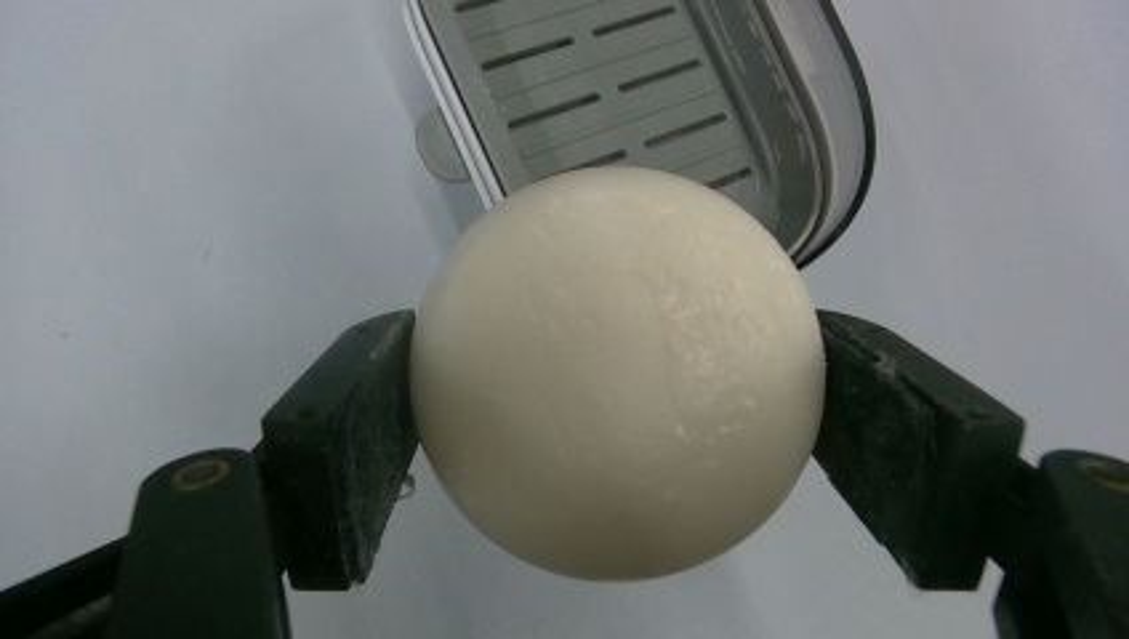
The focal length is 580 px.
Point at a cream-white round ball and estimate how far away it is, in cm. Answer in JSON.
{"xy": [616, 347], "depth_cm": 7.8}
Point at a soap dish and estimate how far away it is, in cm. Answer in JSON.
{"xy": [706, 89], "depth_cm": 15.4}
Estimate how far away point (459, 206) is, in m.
0.184
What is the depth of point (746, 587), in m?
0.177
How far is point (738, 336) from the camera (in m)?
0.079
